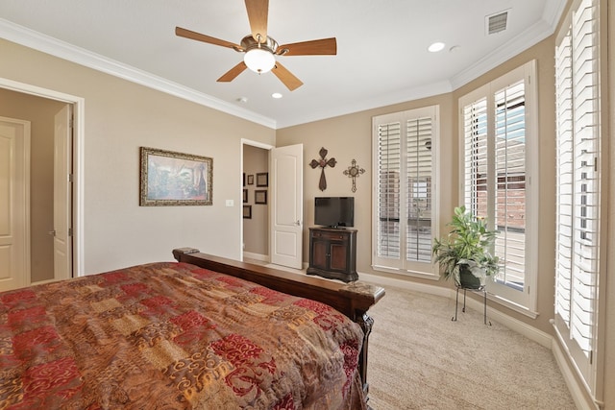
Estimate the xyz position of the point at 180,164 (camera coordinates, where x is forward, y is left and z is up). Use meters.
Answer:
(3.59, 1.79, 0.57)

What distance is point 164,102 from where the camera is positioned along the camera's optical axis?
3453 mm

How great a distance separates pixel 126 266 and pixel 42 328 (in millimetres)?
2301

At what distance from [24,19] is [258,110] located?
2.82 metres

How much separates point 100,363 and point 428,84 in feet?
13.6

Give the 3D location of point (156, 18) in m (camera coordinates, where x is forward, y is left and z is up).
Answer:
(2.23, 1.32, 1.63)

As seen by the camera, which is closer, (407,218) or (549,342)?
(549,342)

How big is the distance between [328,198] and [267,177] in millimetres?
1650

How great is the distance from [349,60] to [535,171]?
7.06 feet

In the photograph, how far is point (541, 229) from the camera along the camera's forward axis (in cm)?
226

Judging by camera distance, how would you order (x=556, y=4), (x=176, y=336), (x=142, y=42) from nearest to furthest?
1. (x=176, y=336)
2. (x=556, y=4)
3. (x=142, y=42)

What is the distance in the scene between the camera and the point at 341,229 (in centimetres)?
404

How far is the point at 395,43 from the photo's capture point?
257 centimetres

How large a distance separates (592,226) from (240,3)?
2819 millimetres

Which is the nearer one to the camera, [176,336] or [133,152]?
[176,336]

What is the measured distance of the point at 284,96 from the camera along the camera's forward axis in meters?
3.91

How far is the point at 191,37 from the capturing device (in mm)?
1861

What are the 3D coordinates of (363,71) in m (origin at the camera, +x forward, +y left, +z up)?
(3.14, -0.69, 1.65)

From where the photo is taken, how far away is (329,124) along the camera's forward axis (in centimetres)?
455

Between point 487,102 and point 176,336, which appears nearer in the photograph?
point 176,336

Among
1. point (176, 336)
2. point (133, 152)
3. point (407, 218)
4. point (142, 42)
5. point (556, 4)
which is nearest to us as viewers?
point (176, 336)

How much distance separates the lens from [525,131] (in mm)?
2393

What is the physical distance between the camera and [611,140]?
50.8 inches
